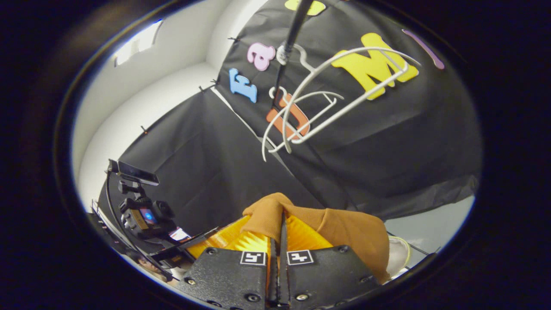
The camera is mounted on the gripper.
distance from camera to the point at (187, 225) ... 892 millimetres
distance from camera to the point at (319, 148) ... 826 millimetres
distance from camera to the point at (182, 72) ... 1328 millimetres
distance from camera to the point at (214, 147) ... 991 millimetres
